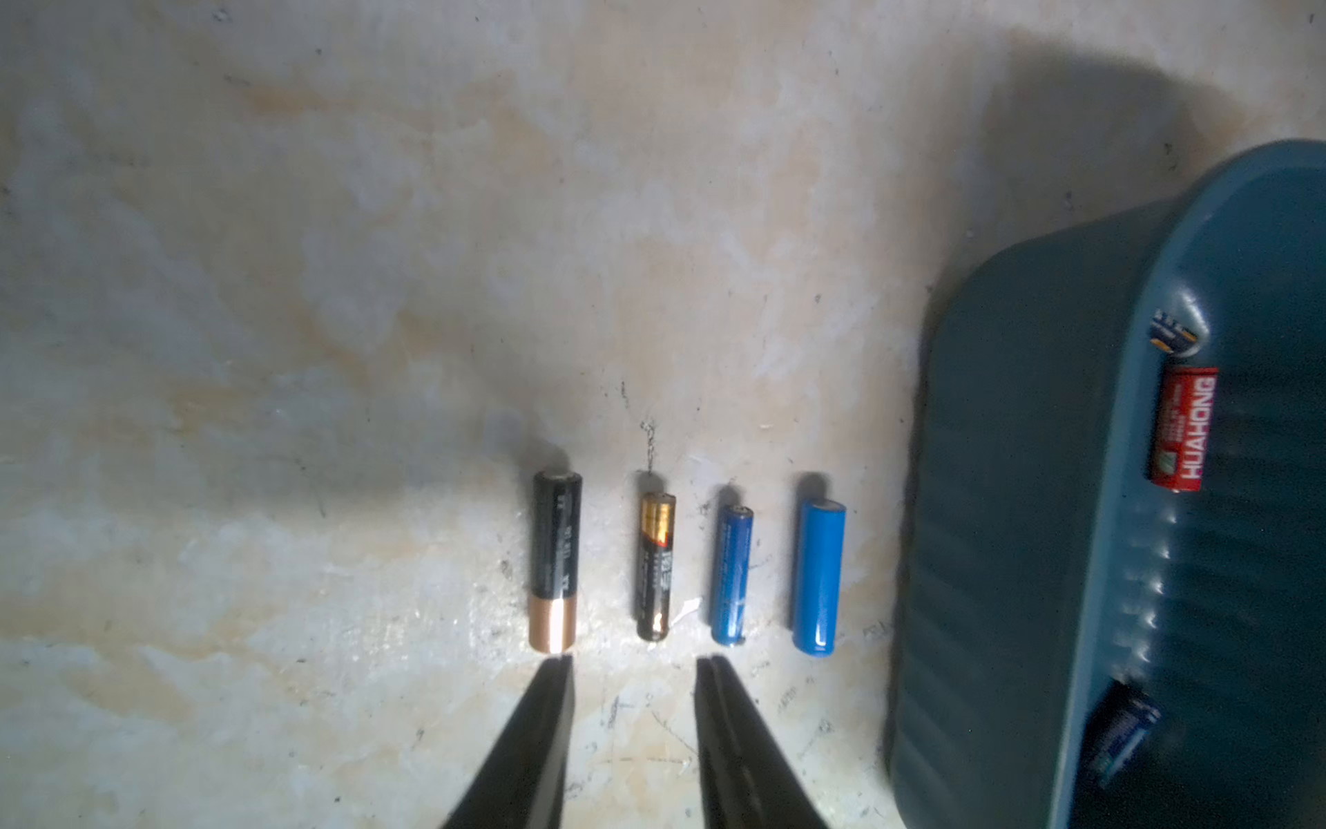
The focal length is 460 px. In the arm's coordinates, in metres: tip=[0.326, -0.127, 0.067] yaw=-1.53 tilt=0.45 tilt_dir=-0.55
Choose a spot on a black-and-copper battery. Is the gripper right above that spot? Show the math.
Black-and-copper battery: pixel (656, 505)
Spot straight below the gripper: (605, 569)
Error right in the picture ≈ 0.014 m
Error up in the picture ≈ 0.020 m
Picture right, in the arm's axes = (cos(yaw), sin(yaw)) = (cos(-1.53), sin(-1.53)) = (0.041, -0.999)
Picture up, in the arm's axes = (-sin(yaw), cos(yaw)) = (0.999, 0.041)
Move = error right × picture right + error up × picture up = 0.014 × (0.041, -0.999) + 0.020 × (0.999, 0.041) = (0.021, -0.013) m
Target = tip + move = (0.326, -0.127) + (0.021, -0.013) = (0.347, -0.140) m
Length of the move = √(0.021² + (-0.013)²) = 0.025 m
Lined up (within 0.02 m)? 0.025 ≥ 0.02, so no
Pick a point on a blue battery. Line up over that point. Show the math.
Blue battery: pixel (822, 513)
Spot straight below the gripper: (605, 569)
Error right in the picture ≈ 0.069 m
Error up in the picture ≈ 0.014 m
Picture right, in the arm's axes = (cos(yaw), sin(yaw)) = (cos(-1.53), sin(-1.53)) = (0.041, -0.999)
Picture up, in the arm's axes = (-sin(yaw), cos(yaw)) = (0.999, 0.041)
Move = error right × picture right + error up × picture up = 0.069 × (0.041, -0.999) + 0.014 × (0.999, 0.041) = (0.017, -0.068) m
Target = tip + move = (0.326, -0.127) + (0.017, -0.068) = (0.343, -0.195) m
Length of the move = √(0.017² + (-0.068)²) = 0.070 m
Lined up before the move (within 0.02 m)? 0.070 ≥ 0.02, so no
